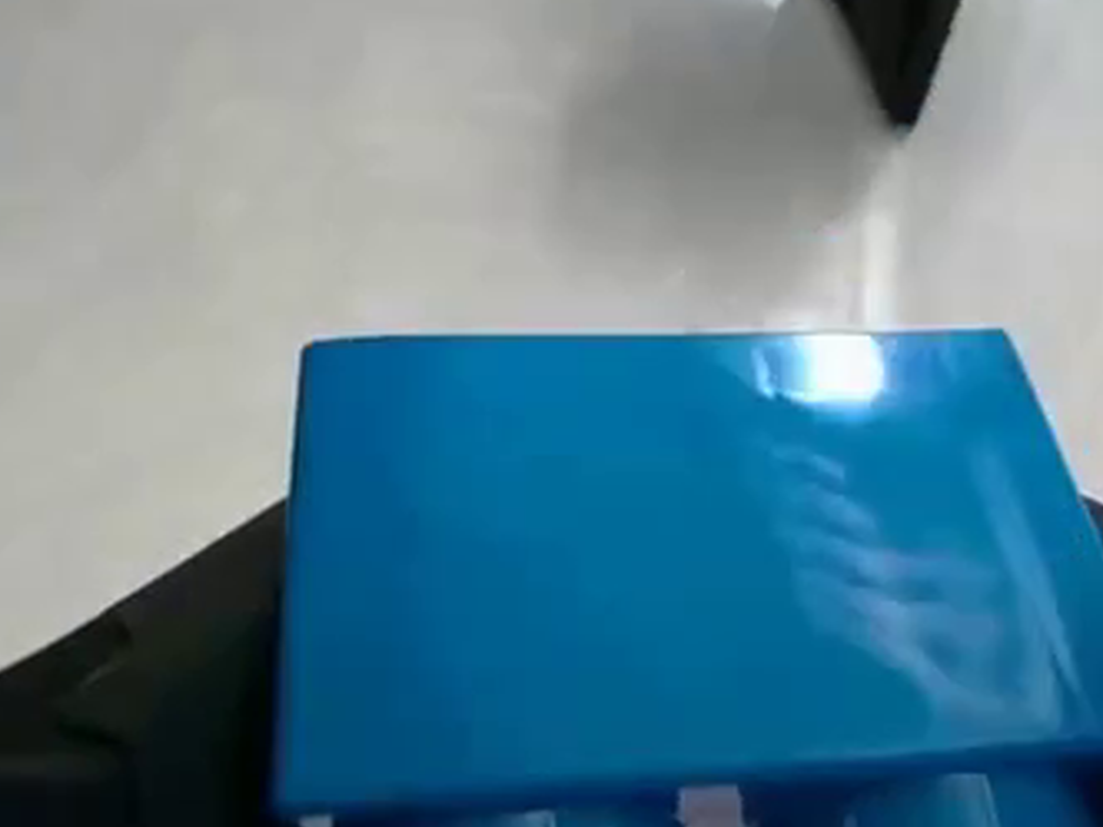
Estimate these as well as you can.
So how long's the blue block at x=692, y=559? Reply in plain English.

Estimated 0.057 meters.

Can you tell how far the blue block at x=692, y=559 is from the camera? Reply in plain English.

Close to 0.073 meters.

